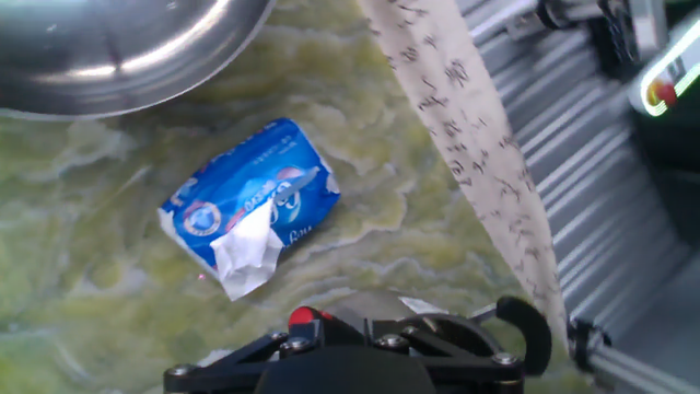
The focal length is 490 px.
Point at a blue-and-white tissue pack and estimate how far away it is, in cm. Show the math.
Location: (260, 195)
Edge pixels: (197, 259), (313, 147)
Size in the image = sqrt((313 - 197)^2 + (259 - 147)^2) = 161 px
Real size ≈ 14.2 cm
Depth = focal length * real size / size in the image = 490 * 14.2 / 161 = 43.2 cm
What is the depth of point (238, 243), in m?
0.43
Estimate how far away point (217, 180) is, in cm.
43.6
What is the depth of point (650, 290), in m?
0.75
